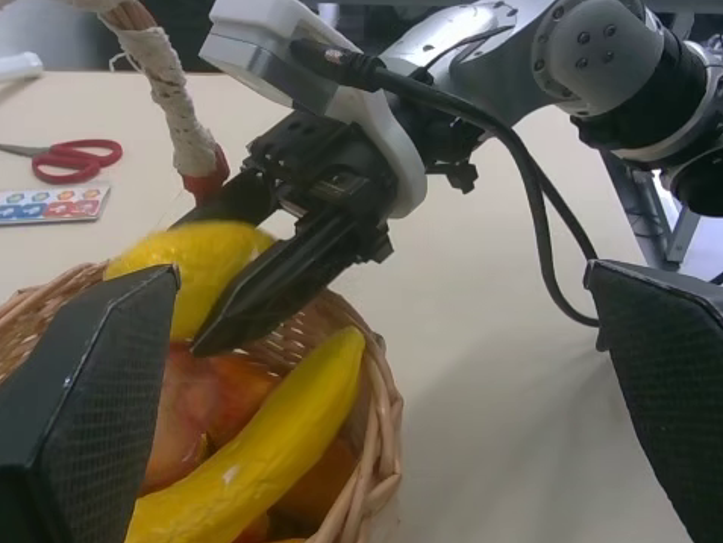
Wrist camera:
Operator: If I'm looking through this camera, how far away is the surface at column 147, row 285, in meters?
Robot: Roughly 0.088 meters
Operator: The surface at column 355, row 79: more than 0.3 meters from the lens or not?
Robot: No
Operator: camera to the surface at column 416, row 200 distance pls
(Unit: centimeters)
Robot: Roughly 23.9 centimeters
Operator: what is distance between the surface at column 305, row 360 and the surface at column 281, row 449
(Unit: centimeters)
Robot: Roughly 4.3 centimeters
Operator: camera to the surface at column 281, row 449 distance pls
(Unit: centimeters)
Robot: Roughly 22.3 centimeters
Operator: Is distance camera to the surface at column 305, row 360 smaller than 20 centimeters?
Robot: No
